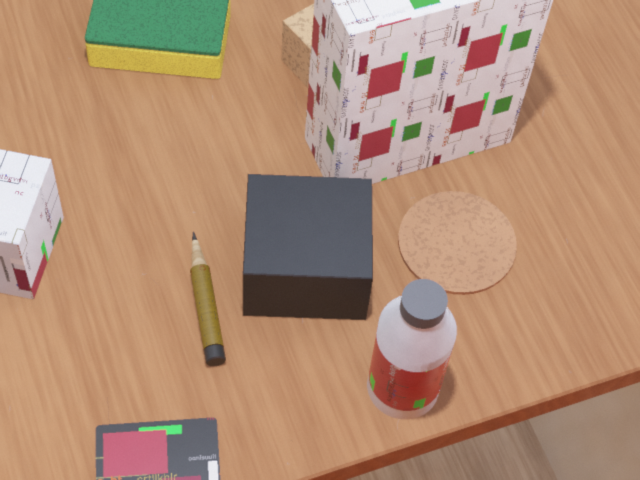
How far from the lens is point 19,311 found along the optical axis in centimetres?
96.6

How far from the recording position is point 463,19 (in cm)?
90.3

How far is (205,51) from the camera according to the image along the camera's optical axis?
106.0 cm

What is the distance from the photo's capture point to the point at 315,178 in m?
0.966

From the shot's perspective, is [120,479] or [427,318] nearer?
[427,318]

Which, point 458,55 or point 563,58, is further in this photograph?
point 563,58

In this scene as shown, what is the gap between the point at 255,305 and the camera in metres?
0.959

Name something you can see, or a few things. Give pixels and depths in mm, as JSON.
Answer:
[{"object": "bottle", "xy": [411, 351], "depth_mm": 854}, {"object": "marker", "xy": [206, 307], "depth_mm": 959}]

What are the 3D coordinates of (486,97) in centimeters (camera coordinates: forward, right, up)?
(99.9, 12.8, 11.0)

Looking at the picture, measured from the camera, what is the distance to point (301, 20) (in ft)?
3.484

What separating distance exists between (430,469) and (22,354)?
0.959m

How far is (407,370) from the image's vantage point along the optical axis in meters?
0.870

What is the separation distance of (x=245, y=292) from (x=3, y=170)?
195 mm

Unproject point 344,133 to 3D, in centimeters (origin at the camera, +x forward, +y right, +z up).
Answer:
(96.5, 1.8, 7.9)

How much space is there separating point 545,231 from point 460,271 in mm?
82

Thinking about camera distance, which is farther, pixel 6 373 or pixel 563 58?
pixel 563 58

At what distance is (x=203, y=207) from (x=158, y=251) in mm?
53

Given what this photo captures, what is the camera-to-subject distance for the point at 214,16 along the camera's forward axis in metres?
1.079
